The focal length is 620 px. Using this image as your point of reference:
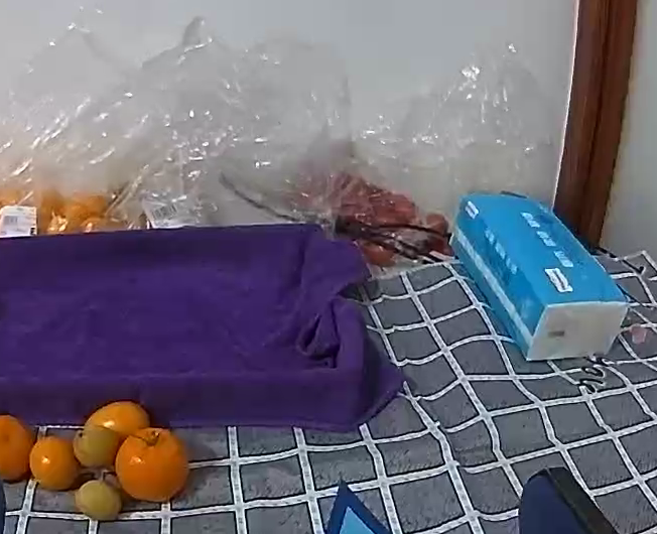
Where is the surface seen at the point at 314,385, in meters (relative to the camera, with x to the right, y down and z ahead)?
(-0.008, 0.074, 0.386)

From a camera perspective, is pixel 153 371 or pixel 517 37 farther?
pixel 517 37

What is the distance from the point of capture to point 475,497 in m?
0.334

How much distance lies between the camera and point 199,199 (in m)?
0.566

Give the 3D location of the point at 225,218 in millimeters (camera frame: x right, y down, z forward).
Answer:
(-97, -46, 581)

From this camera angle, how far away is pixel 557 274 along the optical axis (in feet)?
1.465

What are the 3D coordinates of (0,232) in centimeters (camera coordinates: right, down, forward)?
(-33.1, -3.8, 57.0)

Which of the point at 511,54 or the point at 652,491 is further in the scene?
the point at 511,54

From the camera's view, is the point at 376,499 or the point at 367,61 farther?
the point at 367,61

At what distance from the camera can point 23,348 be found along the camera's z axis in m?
0.440

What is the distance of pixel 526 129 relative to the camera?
595 millimetres

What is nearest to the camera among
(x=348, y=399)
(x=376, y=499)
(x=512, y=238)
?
(x=376, y=499)

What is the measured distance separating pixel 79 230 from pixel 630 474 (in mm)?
517

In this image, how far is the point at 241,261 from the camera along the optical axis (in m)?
0.545

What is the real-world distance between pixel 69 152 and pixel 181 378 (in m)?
0.327

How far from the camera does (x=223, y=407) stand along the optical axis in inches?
15.06

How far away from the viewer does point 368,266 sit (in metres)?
0.563

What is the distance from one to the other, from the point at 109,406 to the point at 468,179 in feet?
1.467

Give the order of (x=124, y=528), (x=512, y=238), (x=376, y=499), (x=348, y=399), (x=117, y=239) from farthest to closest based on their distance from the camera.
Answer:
1. (x=117, y=239)
2. (x=512, y=238)
3. (x=348, y=399)
4. (x=376, y=499)
5. (x=124, y=528)

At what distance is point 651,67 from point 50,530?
2.323 ft

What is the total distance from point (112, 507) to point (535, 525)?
10.91 inches

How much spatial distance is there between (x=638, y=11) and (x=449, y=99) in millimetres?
264

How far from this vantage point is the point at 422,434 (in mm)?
382
